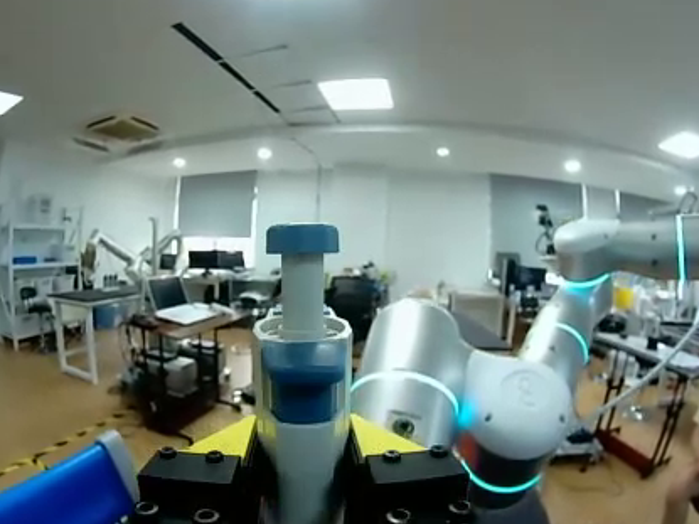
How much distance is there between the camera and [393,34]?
2.01 metres

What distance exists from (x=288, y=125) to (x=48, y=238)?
3479 millimetres

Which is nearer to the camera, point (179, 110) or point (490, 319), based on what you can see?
point (179, 110)

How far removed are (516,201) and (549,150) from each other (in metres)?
1.53

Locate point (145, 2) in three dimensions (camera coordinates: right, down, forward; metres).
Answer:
(-1.080, -1.531, 1.392)

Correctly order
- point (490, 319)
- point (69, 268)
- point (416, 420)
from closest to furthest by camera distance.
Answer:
point (416, 420) → point (69, 268) → point (490, 319)

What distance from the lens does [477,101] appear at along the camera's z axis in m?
2.93

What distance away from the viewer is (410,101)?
10.277ft

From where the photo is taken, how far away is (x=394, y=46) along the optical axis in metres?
2.16

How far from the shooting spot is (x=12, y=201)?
9.380 ft

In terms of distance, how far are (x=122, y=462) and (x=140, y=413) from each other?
7.852 feet

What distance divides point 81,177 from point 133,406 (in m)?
3.69

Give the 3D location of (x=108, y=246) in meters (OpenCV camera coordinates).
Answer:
(-1.801, -0.142, 2.257)

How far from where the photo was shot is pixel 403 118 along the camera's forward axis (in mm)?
3565

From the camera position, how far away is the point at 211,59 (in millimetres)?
2230

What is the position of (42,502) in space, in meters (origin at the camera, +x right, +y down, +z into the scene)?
(-0.206, 0.166, 0.133)

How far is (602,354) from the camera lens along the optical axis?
4134 mm

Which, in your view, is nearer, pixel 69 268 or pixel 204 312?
pixel 204 312

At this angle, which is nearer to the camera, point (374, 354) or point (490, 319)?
point (374, 354)

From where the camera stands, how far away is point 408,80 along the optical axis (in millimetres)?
2674

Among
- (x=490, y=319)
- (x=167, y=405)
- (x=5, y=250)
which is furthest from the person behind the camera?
(x=490, y=319)

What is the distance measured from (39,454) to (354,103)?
3.67m

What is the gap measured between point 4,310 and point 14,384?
5.258 feet
